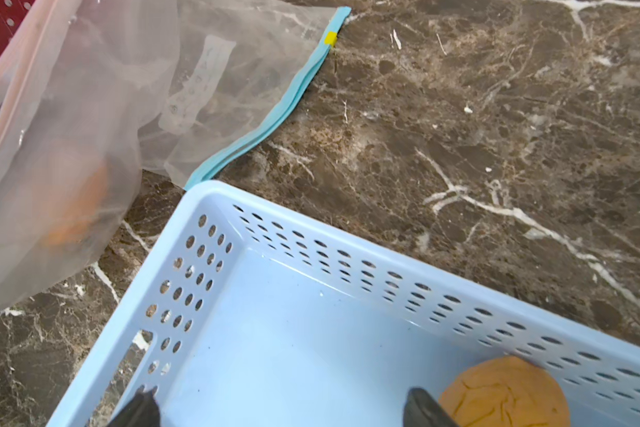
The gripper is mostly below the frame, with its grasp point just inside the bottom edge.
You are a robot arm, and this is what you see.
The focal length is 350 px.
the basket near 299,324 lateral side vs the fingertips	right
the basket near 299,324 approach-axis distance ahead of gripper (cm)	13.0
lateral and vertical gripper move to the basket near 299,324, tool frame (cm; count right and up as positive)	(1.3, -9.3)
